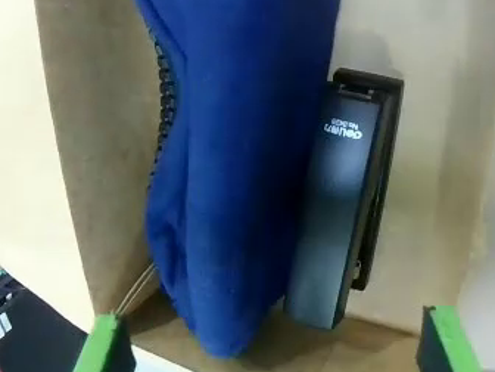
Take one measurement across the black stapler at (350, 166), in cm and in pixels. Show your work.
True size ≈ 11.4 cm
Edge pixels: (318, 328), (369, 72)
Size in the image = √((369 - 318)² + (328 - 72)²) = 261 px
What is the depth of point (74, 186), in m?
0.251
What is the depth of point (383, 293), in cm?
28.3
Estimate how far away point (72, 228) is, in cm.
25.7
